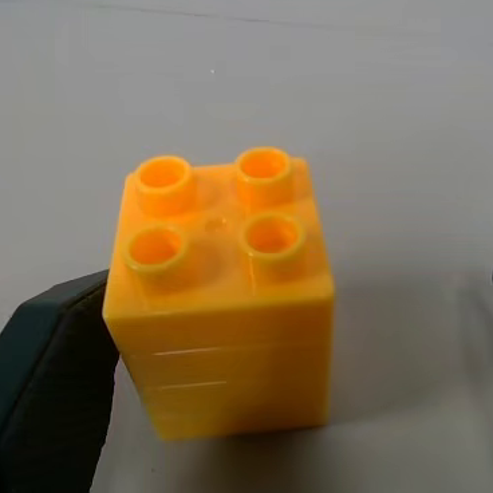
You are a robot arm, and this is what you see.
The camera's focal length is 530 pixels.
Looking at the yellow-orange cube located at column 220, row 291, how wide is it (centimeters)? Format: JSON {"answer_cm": 3.0}
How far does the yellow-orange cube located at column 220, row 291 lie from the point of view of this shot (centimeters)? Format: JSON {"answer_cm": 7.1}
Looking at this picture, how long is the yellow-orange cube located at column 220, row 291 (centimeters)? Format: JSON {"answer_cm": 4.6}
